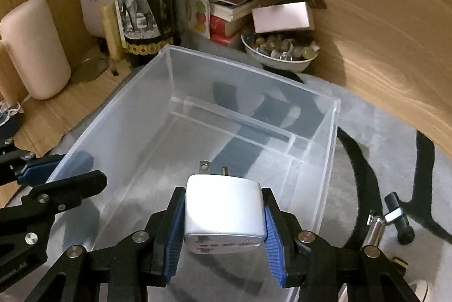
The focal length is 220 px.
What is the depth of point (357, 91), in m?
0.312
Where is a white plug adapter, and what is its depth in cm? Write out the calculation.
Position in the image: (224, 208)
Edge pixels: (185, 213), (264, 215)
Span in the image = √((264 - 185)² + (215 - 213)²) = 79 px
Physical span ≈ 3.5 cm
Distance = focal length · physical span / span in the image = 220 · 3.5 / 79 = 9.7 cm
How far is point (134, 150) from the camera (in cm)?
20.7
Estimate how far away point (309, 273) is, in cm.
5.9
